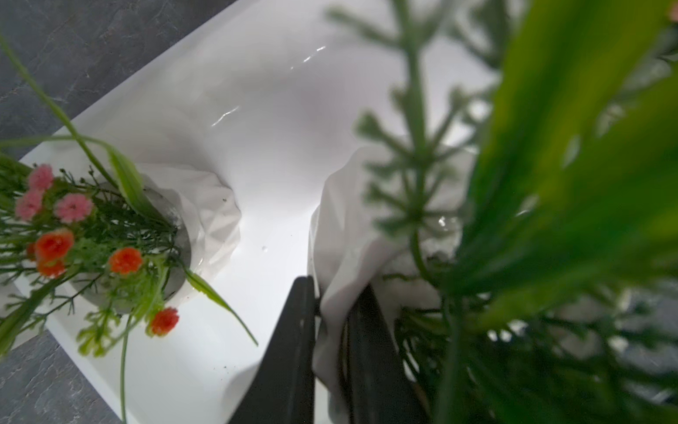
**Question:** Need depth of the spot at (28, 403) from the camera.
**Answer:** 21.9 cm

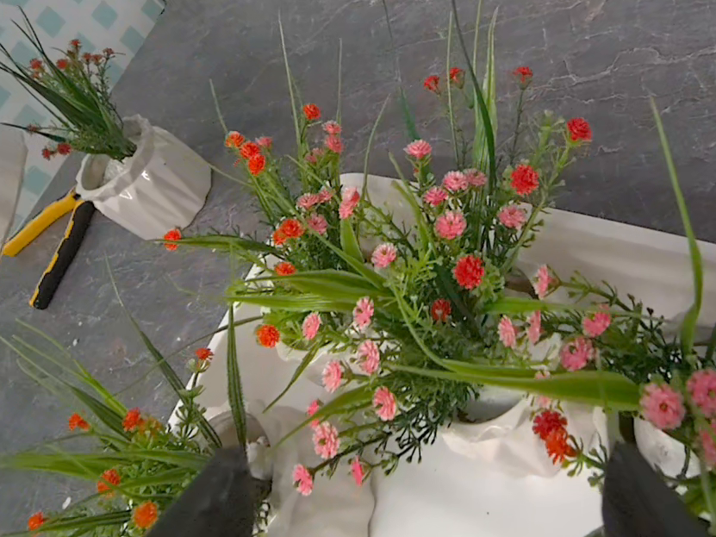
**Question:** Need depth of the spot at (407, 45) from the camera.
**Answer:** 51.2 cm

